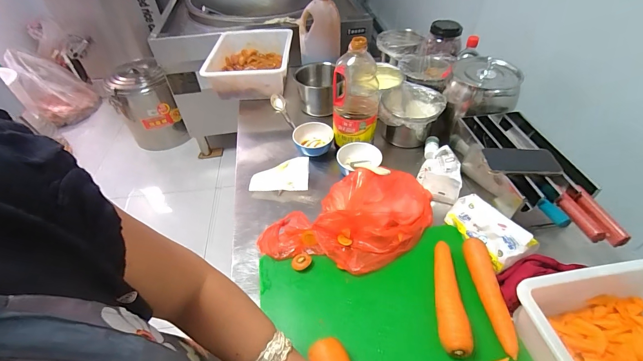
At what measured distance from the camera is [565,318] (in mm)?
506

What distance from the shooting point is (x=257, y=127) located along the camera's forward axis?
100.5 centimetres

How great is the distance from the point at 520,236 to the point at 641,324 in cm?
19.8

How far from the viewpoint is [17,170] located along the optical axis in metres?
0.187

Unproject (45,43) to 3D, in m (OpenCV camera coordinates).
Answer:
(-1.886, -0.936, 2.096)

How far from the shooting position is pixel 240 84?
0.972 m

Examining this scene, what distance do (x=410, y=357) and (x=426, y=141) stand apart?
0.528 metres

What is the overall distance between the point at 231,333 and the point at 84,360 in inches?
7.20

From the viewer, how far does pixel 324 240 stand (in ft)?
1.967

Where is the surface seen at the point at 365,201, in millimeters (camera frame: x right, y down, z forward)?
(94, 45, 653)

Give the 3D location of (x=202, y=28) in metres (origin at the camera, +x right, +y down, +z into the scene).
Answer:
(-0.619, -0.787, 1.591)

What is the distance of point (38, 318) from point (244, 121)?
2.861 feet

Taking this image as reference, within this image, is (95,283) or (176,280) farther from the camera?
(176,280)

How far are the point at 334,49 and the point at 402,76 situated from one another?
0.295 metres

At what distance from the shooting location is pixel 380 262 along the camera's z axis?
574mm

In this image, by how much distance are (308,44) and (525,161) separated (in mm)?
787

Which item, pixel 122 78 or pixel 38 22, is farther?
pixel 38 22

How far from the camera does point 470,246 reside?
564 millimetres

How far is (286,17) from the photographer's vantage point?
1.491 m

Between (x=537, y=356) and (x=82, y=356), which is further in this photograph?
(x=537, y=356)

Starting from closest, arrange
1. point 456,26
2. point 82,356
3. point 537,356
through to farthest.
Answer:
1. point 82,356
2. point 537,356
3. point 456,26

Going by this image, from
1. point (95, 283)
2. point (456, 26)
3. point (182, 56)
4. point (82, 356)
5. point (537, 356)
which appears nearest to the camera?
point (82, 356)

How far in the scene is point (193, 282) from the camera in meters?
0.339
